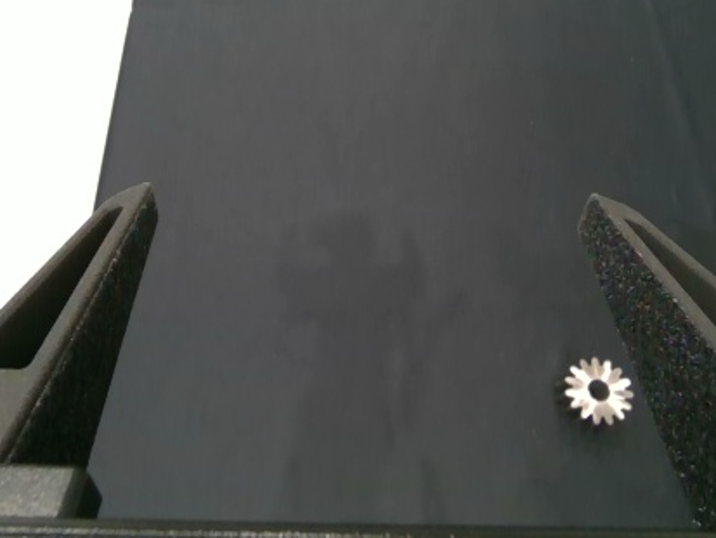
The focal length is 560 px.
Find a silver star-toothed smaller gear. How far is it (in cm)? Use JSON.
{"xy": [597, 391], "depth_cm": 45.4}
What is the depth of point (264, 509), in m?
0.441
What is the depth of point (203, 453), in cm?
46.3
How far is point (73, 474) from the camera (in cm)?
6.5
